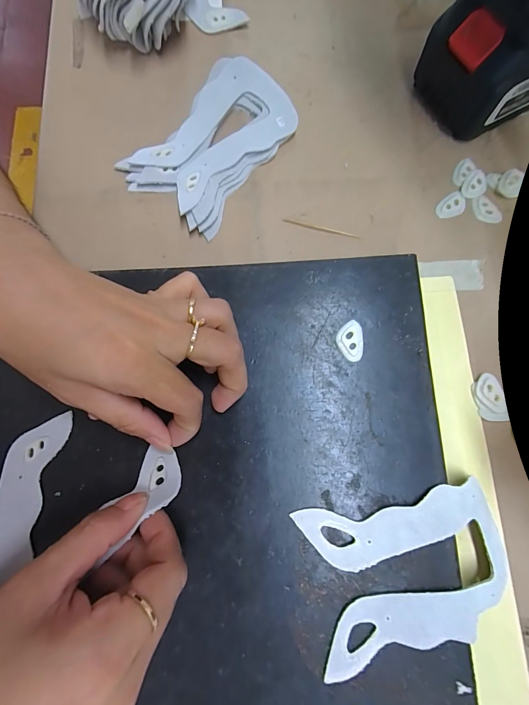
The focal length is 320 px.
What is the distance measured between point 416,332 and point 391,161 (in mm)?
152

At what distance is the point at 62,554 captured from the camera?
0.146 meters

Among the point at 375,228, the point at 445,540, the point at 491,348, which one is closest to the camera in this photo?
the point at 445,540

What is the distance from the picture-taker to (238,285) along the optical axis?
21.5 cm

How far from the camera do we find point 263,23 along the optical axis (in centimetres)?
29.3

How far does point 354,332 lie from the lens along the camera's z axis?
0.675 feet

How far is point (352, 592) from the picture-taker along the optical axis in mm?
177

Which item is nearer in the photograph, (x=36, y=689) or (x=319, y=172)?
(x=36, y=689)

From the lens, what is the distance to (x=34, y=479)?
19.1cm

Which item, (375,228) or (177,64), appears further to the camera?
(177,64)

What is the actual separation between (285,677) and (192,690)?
0.161 feet

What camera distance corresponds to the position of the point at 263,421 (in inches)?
7.81

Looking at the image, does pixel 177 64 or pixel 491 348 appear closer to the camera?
pixel 491 348

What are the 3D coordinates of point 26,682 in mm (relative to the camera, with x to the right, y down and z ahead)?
(-83, 115, 113)

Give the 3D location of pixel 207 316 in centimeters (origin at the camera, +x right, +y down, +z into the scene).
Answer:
(-3.1, -1.9, 17.3)

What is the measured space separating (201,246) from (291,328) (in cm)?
10.2

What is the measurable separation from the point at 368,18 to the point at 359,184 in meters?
0.172

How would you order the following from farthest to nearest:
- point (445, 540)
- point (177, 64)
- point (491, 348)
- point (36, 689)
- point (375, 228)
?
1. point (177, 64)
2. point (375, 228)
3. point (491, 348)
4. point (445, 540)
5. point (36, 689)

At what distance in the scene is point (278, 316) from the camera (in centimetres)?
21.0

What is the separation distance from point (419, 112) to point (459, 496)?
29.4cm

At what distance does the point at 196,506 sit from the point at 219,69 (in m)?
0.323

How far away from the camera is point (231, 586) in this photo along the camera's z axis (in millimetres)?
180

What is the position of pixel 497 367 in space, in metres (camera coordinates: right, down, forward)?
(0.159, 0.010, 0.222)
